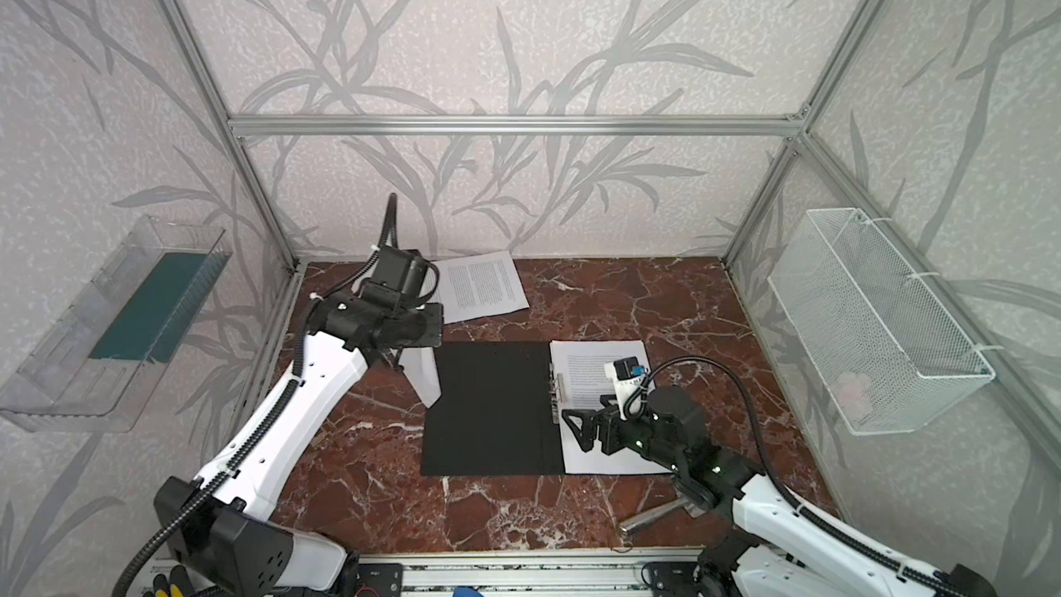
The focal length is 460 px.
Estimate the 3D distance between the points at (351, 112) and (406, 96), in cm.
12.3
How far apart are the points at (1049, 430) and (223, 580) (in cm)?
91.7
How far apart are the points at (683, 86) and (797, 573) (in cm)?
84.8
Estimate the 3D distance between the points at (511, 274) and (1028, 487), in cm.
94.1
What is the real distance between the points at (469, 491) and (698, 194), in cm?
87.0
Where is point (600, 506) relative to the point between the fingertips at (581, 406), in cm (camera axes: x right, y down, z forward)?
4.0, 18.9, 2.7
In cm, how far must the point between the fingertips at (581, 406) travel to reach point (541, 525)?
22.5
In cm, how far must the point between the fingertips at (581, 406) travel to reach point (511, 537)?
25.9
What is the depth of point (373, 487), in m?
0.867
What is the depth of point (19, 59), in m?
0.559
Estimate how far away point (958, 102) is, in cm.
67.8
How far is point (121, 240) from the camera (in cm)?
71.3
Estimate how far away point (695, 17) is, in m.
0.835
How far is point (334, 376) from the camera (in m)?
0.479
